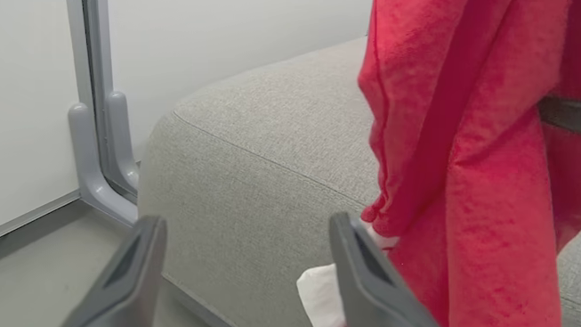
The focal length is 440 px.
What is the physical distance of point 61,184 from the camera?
74.1cm

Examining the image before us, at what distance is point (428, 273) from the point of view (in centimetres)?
23.3

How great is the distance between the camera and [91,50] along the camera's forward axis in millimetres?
728

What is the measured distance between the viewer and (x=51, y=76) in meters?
0.66

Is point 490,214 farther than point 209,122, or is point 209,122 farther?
point 209,122

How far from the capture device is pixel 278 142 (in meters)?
0.45

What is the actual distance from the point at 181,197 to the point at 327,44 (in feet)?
3.24

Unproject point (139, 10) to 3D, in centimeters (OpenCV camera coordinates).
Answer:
(-26.3, -26.6, 75.8)

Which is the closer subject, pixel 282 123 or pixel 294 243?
pixel 294 243

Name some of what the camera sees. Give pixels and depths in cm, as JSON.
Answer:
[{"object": "hanging garment", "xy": [492, 154], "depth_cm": 18.9}, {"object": "seat", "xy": [262, 128], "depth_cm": 46.5}]

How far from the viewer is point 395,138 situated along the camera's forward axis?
202 millimetres

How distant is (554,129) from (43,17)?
2.156 ft

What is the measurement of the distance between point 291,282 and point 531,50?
30.2 cm

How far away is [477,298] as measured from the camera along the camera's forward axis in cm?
18.3

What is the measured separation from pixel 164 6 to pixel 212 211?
499mm

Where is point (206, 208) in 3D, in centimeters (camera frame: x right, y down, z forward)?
(-9.1, 4.9, 46.8)

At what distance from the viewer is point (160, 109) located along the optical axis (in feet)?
2.92

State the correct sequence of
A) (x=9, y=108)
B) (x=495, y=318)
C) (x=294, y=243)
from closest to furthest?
(x=495, y=318) < (x=294, y=243) < (x=9, y=108)
